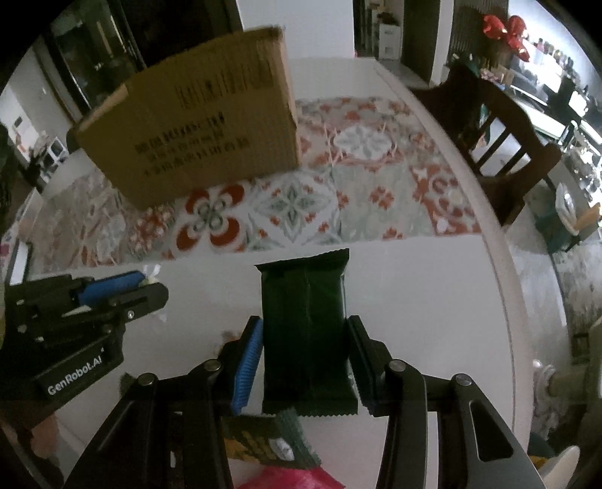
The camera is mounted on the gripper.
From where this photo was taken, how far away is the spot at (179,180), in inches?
Approx. 8.9 inches.
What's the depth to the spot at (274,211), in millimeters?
Approx. 224 millimeters.
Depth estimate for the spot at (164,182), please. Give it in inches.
Approx. 8.7 inches.
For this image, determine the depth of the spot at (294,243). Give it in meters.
Approx. 0.206 meters.
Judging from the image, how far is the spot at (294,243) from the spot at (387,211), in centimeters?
Approx. 9.4 centimeters.
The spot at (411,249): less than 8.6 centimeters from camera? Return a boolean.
False
